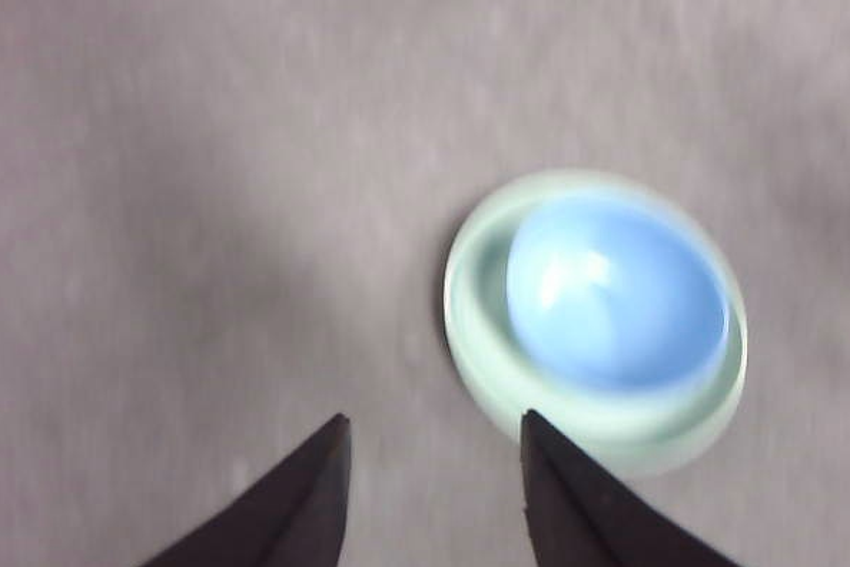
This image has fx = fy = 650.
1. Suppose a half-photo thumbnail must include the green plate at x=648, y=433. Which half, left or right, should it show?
right
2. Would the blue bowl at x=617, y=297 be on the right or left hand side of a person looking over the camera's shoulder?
right
